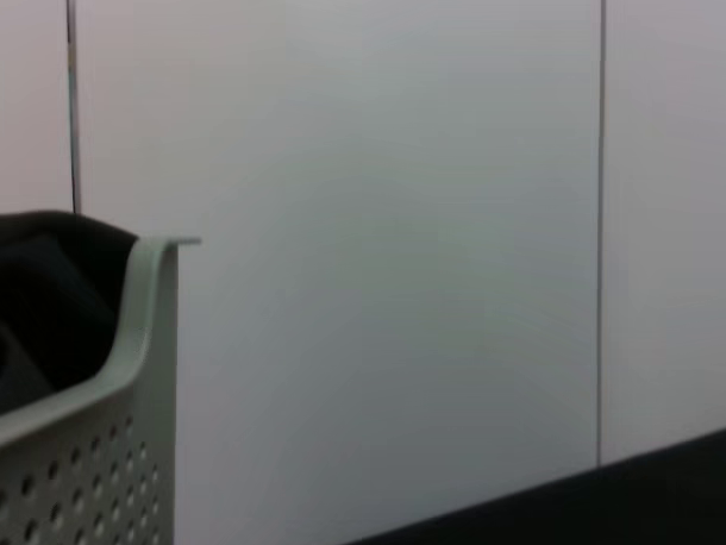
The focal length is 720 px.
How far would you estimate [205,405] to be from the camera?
42.9 centimetres

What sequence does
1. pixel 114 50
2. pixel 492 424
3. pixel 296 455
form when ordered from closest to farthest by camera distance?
pixel 114 50 < pixel 296 455 < pixel 492 424

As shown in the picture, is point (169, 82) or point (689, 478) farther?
point (689, 478)

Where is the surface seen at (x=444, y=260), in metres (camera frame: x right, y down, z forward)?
(0.057, -0.009, 0.506)

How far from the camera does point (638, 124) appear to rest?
1.951 ft

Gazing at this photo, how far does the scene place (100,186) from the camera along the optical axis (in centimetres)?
39.2

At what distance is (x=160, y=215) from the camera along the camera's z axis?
0.408 m

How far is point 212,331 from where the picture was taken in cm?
42.8

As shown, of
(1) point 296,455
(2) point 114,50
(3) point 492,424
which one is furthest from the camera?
(3) point 492,424

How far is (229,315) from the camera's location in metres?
0.433

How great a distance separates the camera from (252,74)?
1.410 feet

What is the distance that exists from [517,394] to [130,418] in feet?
1.280

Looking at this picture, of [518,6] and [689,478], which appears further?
[689,478]

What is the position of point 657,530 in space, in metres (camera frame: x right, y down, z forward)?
(0.218, 0.191, 0.546)

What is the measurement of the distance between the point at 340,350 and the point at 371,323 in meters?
0.028

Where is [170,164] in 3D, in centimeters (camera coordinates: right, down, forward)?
(-10.9, -6.1, 41.0)

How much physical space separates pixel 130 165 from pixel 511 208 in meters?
0.272

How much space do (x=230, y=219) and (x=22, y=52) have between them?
13.7cm

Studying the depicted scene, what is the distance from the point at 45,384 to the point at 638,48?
55.1 cm

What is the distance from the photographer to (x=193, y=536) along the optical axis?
17.03 inches

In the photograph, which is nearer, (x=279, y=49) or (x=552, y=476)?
(x=279, y=49)

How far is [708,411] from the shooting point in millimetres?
663

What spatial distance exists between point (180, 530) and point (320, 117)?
263 mm
